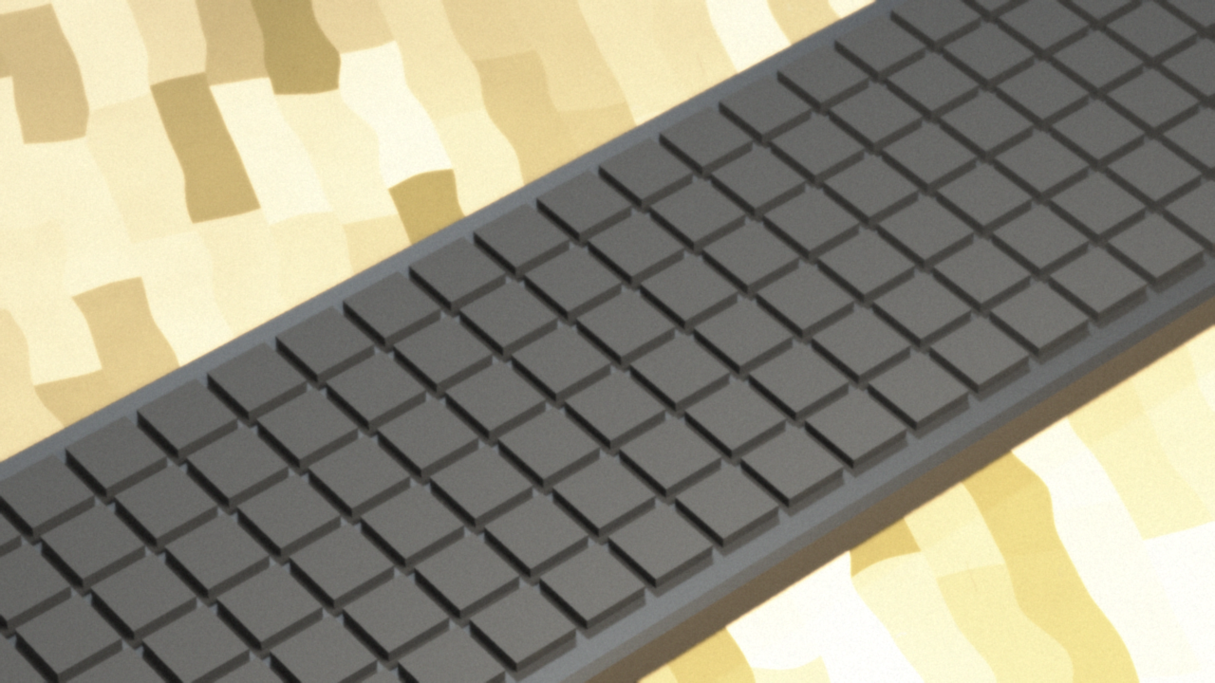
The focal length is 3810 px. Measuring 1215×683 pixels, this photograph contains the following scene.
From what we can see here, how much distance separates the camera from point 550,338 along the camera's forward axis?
0.864 meters

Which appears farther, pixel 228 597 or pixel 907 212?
pixel 907 212

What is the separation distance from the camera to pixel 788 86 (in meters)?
0.934

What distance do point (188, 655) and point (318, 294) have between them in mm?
116

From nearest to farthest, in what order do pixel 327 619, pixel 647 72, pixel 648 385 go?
1. pixel 327 619
2. pixel 648 385
3. pixel 647 72

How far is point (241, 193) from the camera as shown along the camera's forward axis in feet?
3.028

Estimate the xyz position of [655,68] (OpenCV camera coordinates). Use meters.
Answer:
(0.012, -0.069, 0.960)

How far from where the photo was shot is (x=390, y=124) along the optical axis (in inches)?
37.11

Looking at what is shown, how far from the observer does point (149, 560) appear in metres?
0.812

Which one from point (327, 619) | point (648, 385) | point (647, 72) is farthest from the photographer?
point (647, 72)

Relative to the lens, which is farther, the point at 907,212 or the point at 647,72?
the point at 647,72

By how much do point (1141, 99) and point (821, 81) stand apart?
78mm

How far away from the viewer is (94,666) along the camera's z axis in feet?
2.605

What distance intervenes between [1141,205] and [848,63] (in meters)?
0.084

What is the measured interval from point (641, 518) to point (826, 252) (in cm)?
10.0

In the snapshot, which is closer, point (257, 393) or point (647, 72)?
point (257, 393)

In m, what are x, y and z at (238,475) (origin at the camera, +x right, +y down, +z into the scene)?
(-0.080, 0.029, 0.831)

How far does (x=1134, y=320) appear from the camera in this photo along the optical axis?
87.7cm

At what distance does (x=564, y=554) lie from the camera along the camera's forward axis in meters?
0.818

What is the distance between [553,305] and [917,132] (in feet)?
0.349

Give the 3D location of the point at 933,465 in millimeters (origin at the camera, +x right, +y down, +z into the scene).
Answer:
(72, 27, 844)

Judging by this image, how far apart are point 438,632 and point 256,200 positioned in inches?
6.30

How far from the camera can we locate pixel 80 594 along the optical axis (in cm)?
80.8
